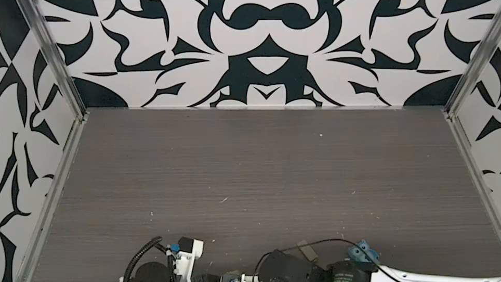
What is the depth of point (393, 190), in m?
1.046
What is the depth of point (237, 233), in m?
0.965
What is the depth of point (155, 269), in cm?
65.8
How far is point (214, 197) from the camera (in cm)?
102.9
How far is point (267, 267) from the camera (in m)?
0.580
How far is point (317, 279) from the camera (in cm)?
57.7
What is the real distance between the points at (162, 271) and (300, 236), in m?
0.409
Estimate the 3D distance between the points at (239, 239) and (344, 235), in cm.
25.8
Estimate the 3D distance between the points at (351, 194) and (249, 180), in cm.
27.2
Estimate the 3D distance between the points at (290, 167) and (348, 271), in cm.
56.9
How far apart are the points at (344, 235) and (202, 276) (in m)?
0.398
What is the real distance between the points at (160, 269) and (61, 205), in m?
0.546
